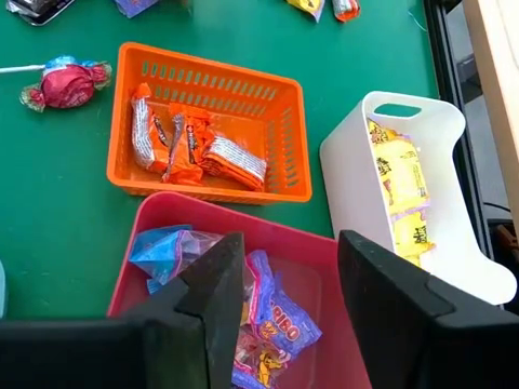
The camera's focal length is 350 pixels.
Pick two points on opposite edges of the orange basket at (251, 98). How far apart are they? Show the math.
True span ≈ 15.1 cm
Edges: (112, 116), (305, 136)
Span in the image = √((305 - 112)² + (136 - 116)²) = 194 px
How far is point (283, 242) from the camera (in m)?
0.28
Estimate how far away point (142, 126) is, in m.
0.27
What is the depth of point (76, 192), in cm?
26.6
